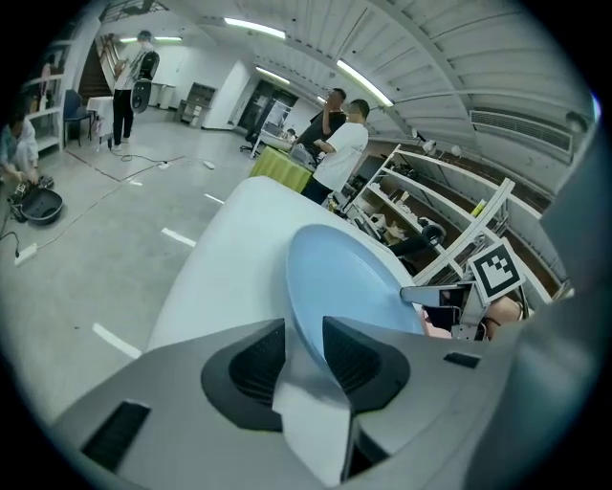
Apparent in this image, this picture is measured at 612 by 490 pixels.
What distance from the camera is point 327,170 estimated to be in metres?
1.254

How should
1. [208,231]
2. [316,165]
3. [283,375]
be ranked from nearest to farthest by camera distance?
[283,375] → [208,231] → [316,165]

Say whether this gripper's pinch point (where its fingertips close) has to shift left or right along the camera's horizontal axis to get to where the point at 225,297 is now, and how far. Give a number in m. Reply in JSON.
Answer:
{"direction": "left", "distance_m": 0.078}

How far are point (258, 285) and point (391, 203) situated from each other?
2297mm

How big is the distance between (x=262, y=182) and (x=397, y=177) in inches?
98.53

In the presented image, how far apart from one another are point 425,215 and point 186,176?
3497 millimetres

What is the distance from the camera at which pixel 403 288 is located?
211 mm

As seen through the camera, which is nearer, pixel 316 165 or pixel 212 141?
pixel 316 165

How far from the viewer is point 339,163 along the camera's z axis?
3.961 feet

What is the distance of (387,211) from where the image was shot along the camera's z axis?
2.659 meters

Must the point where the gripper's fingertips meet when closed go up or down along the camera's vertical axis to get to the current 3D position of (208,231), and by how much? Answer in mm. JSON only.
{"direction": "up", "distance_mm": 70}

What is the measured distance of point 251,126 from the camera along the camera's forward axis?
10.474ft

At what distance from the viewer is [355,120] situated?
1.038 m

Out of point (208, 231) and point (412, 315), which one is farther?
point (412, 315)

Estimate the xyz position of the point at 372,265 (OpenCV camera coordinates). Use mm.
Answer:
(104, 33, 214)

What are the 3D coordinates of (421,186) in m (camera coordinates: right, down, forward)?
(1.498, -0.763, 1.513)

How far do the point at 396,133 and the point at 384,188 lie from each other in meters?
2.124

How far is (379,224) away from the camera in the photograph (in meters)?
2.038

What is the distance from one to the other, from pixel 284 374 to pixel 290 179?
4.702ft

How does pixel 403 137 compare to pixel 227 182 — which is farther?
pixel 403 137

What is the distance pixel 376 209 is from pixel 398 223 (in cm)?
79.4

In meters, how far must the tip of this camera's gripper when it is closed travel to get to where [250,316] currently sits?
0.057

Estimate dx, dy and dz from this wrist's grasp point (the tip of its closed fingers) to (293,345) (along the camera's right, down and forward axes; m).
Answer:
(-0.020, 0.038, 0.004)

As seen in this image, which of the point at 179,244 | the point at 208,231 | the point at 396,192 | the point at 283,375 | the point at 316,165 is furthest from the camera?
the point at 396,192

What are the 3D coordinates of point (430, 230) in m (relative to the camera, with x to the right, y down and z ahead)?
(1.064, -0.123, 1.006)

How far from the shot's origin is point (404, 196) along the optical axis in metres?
1.790

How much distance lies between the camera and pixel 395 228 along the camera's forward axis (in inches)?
67.92
